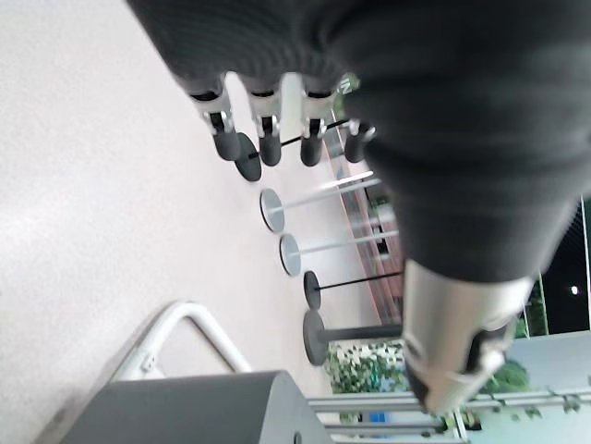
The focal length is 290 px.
(1) Which has the larger distance to the camera, the surface at (358, 363) or the surface at (90, 371)?
Solution: the surface at (358, 363)
(2) Find the distance between the surface at (518, 179) and the surface at (358, 363).
Solution: 154.6 centimeters
(3) camera to the surface at (518, 179) distance pls
Solution: 9.9 centimeters
(4) Which is nearest the camera out of the surface at (456, 332) and the surface at (540, 57)?
Solution: the surface at (540, 57)
(5) how much further is the surface at (93, 197) than the surface at (292, 69) from the cam
Solution: 47.8 centimeters
(6) How far is the surface at (292, 69) away from the surface at (540, 57)?
Solution: 10.7 centimeters
(7) What's the distance between the surface at (90, 371) and the surface at (93, 197)?
Solution: 35.2 centimeters
